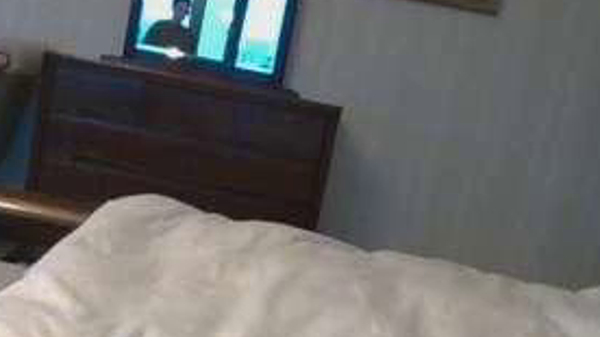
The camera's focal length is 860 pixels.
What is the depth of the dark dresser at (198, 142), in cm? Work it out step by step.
Physical span ≈ 113.7 cm
Opposite edges: (38, 123), (330, 158)
Span in the image = √((330 − 38)² + (158 − 123)²) = 294 px
Depth = focal length × physical span / span in the image = 860 × 113.7 / 294 = 332.6 cm
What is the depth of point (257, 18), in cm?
369.3
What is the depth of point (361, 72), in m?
3.733
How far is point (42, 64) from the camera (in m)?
3.317
